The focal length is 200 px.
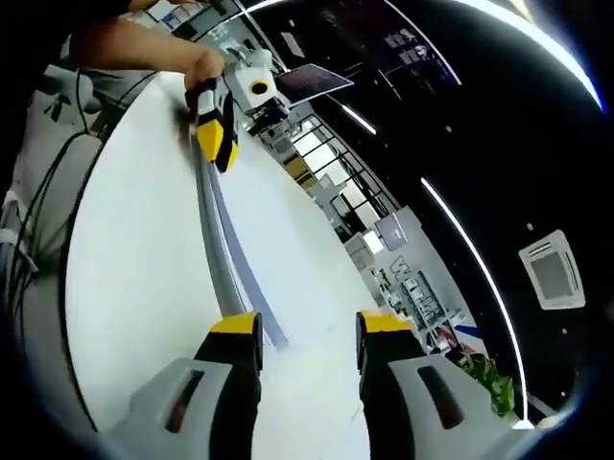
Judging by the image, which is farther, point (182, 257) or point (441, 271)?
point (441, 271)

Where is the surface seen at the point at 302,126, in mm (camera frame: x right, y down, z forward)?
(-155, -3020, 5504)

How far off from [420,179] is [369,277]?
226.7 cm

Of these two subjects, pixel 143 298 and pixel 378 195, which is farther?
pixel 378 195

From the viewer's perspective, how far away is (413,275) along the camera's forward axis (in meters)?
4.564

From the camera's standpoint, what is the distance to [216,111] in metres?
0.186

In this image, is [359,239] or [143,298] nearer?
[143,298]

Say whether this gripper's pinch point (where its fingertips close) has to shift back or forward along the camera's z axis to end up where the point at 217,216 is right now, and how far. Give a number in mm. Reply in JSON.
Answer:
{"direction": "forward", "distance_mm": 37}

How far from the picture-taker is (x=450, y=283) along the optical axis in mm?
4131

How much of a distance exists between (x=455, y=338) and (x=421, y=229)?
10.040 feet

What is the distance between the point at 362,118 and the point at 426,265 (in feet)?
13.189

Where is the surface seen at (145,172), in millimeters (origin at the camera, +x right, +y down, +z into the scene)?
(-134, -45, 122)

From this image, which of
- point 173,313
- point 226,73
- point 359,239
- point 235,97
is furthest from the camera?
point 359,239

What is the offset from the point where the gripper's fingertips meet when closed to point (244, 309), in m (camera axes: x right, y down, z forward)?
(-0.056, 0.003, 0.002)

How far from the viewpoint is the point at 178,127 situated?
20.9 cm

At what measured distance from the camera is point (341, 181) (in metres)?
5.334

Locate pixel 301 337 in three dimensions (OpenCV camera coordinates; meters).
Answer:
(-0.007, 0.123, 0.200)

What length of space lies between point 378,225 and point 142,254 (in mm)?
3209

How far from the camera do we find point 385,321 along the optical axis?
0.290 ft

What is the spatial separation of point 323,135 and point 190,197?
5.845 meters

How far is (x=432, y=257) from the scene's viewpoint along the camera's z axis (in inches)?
178.66

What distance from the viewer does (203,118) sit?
0.180 m

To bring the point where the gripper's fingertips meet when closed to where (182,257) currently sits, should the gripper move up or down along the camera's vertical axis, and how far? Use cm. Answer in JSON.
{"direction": "up", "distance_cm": 3.3}

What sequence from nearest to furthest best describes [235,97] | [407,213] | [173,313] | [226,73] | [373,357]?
[373,357] → [173,313] → [226,73] → [235,97] → [407,213]

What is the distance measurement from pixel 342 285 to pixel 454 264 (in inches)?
201.75

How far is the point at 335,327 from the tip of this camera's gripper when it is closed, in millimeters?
219

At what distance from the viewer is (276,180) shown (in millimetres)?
566
